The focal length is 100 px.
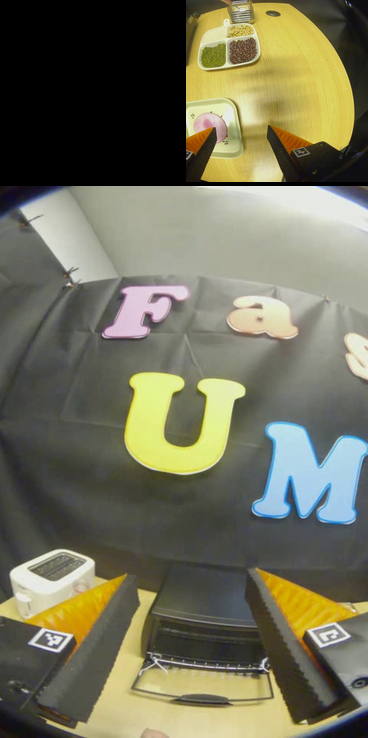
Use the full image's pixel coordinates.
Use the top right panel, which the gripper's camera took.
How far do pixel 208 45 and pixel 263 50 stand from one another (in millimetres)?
148

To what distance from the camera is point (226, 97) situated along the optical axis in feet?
0.63

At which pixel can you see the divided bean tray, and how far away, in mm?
(228, 47), 198 mm

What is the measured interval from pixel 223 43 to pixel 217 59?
0.06 m

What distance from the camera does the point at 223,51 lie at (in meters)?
0.19

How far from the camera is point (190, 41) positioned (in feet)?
0.65

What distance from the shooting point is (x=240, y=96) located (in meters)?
0.20

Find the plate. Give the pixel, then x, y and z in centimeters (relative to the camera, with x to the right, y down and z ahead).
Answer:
(230, 147), at (-8.8, 14.5, 17.2)

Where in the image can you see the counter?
(295, 75)

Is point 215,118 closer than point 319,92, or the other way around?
point 215,118

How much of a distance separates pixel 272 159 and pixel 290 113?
0.426 feet

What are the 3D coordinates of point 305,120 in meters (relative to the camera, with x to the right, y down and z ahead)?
(0.069, 0.073, 0.211)

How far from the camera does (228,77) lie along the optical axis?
0.20 meters

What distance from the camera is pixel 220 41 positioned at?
0.20 metres

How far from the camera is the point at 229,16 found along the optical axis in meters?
0.24

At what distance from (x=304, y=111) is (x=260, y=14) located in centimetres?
36.7

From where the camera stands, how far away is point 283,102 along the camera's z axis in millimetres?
210

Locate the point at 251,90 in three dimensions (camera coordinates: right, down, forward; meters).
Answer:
(-0.053, -0.001, 0.203)

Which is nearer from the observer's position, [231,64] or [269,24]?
[231,64]

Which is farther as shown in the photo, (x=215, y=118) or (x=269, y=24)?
(x=269, y=24)
